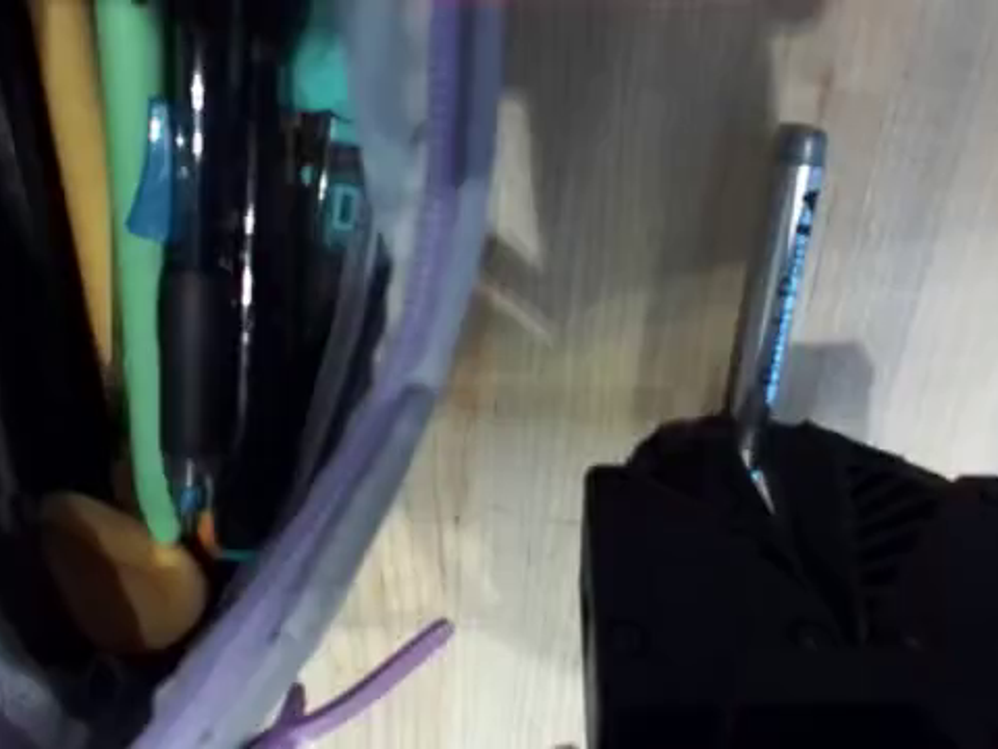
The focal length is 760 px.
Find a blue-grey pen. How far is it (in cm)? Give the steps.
Location: (772, 292)
Edge pixels: (744, 289), (797, 300)
Span in the image = sqrt((797 - 744)^2 + (300 - 289)^2) = 54 px
Physical span ≈ 1.3 cm
Depth = focal length * physical span / span in the image = 760 * 1.3 / 54 = 18.3 cm
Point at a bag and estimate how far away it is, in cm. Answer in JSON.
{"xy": [1, 698], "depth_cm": 11.8}
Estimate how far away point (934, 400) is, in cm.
21.3
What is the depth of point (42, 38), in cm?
11.9
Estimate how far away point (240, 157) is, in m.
0.13
